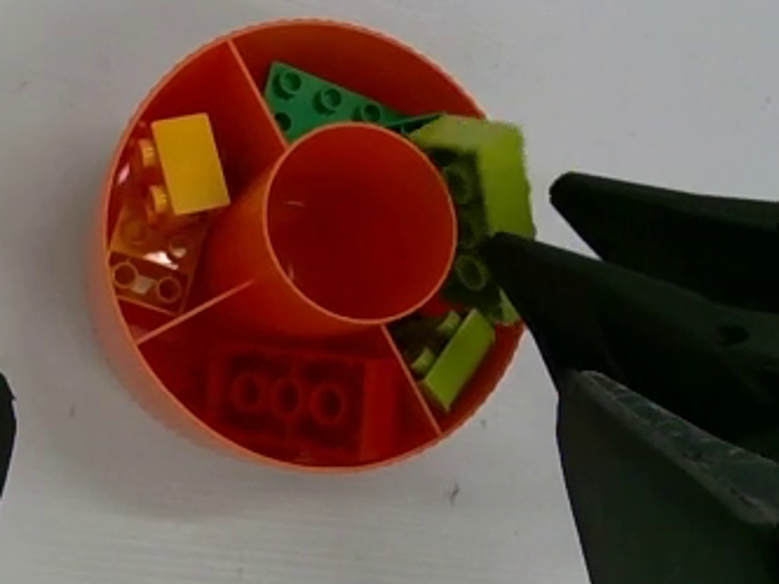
- the yellow brick at (184, 139) axial distance ahead of gripper: 0.143 meters
- required lateral move for the yellow brick at (184, 139): left
